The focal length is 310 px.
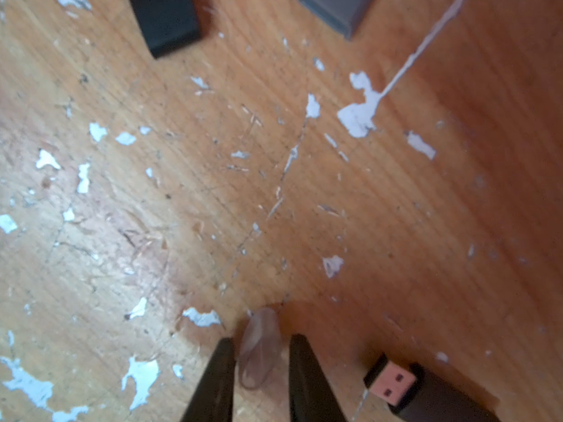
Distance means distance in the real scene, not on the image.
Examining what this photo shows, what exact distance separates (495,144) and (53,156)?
0.433 ft

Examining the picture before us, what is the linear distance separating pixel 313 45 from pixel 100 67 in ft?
0.20

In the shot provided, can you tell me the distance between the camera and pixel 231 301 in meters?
0.10

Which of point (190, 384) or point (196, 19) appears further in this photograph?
point (190, 384)

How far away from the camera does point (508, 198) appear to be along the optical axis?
100 millimetres

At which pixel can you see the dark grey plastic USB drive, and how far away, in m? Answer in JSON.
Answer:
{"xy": [446, 414], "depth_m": 0.111}

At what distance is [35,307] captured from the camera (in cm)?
9.7

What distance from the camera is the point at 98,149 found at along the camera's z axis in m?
0.09

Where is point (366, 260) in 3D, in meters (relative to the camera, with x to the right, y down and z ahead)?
(0.027, 0.014, 0.102)

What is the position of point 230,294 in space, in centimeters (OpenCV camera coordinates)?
(-1.7, 2.5, 10.1)

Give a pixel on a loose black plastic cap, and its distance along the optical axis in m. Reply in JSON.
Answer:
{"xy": [164, 11], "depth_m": 0.071}

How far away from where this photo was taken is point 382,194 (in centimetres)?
9.6

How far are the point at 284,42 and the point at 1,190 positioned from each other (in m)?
0.09

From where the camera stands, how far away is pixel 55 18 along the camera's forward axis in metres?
0.07

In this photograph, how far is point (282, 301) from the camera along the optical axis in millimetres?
103

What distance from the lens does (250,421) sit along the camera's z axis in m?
0.11

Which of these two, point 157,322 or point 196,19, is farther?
point 157,322

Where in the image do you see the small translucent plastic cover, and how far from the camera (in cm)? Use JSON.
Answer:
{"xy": [259, 358], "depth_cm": 10.1}

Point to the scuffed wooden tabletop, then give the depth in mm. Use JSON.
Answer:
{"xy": [543, 151], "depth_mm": 97}

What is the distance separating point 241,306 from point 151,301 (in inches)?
1.14
